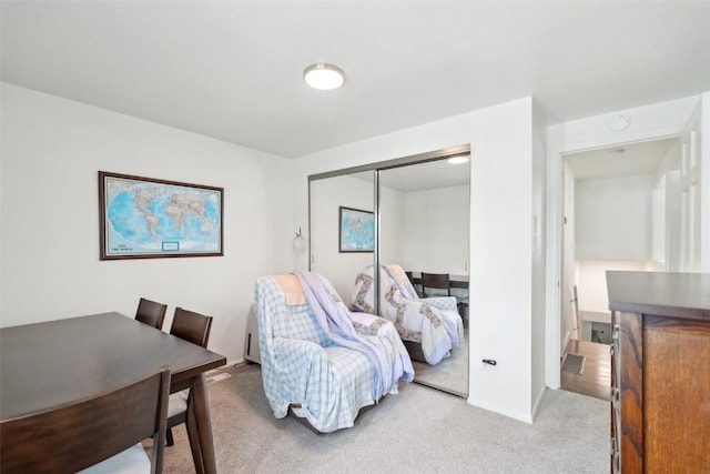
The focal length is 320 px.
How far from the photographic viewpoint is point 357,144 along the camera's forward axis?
129 inches

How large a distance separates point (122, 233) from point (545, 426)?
347cm

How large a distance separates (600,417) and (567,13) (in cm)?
263

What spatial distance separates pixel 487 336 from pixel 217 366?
1942 millimetres

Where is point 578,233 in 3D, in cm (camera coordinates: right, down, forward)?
(355, -5, 505)

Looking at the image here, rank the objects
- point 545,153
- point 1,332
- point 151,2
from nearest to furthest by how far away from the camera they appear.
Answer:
point 151,2 < point 1,332 < point 545,153

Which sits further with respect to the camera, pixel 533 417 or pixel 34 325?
pixel 533 417

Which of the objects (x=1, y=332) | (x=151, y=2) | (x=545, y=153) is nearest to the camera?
(x=151, y=2)

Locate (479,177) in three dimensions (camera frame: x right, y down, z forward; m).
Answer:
(0.98, -0.47, 2.49)

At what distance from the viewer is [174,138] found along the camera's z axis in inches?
114

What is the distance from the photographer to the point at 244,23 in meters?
1.52

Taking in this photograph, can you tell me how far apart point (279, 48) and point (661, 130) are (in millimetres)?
2773

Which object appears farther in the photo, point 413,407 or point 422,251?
point 422,251

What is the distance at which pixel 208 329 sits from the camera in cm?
168

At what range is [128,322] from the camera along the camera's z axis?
6.59 feet

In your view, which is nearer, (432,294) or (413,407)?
(413,407)

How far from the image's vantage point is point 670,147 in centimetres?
320

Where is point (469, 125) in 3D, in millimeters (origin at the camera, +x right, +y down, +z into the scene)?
(918, -887, 2543)

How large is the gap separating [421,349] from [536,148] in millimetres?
1977

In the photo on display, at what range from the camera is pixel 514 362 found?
7.63 feet

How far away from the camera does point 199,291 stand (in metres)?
3.04

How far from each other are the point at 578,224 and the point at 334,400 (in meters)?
4.93

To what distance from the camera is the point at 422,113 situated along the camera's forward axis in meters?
2.57
